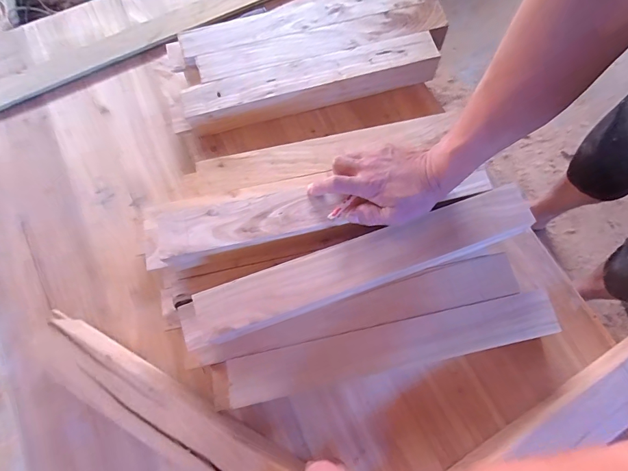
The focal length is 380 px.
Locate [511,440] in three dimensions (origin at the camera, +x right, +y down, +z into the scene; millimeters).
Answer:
(244, 254, 458)

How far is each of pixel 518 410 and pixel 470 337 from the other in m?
0.133

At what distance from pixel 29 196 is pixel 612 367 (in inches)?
35.10

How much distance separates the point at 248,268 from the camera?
53.3 cm

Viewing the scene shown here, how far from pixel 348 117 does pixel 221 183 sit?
271 millimetres

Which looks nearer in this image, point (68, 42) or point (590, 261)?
point (68, 42)

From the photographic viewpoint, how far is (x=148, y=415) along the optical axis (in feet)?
1.548

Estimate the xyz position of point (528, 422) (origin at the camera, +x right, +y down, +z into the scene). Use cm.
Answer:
(27.4, 23.9, 47.2)

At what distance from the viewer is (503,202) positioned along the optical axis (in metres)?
0.478

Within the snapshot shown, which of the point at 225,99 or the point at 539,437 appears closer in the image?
the point at 539,437

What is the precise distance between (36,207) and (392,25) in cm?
66.6

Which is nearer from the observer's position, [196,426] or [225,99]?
[196,426]

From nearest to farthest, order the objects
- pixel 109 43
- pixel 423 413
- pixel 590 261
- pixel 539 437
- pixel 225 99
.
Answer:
pixel 539 437
pixel 423 413
pixel 225 99
pixel 109 43
pixel 590 261

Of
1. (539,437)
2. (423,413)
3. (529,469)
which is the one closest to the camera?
(529,469)

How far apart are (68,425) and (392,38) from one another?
2.496ft

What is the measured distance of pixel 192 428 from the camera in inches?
18.51

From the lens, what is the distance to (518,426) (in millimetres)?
478

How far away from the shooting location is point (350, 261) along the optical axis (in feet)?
1.520

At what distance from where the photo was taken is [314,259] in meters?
0.469

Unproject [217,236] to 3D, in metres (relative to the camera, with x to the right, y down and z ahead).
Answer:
(-0.120, 0.001, 0.487)

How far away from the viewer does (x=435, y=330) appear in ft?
1.600

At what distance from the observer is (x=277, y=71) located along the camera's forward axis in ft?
2.087

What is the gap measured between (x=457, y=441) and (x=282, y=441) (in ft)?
0.775
